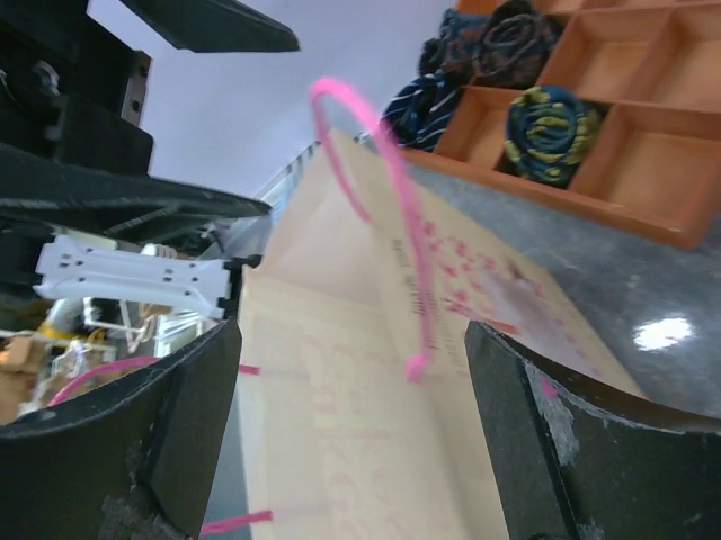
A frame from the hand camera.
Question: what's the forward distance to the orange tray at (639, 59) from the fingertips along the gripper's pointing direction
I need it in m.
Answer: approximately 0.329 meters

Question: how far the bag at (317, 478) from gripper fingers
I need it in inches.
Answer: approximately 5.3 inches

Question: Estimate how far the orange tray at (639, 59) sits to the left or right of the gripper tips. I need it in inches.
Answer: 10.4 inches to the right

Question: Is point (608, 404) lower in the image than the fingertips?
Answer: yes

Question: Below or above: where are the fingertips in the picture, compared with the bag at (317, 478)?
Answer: above

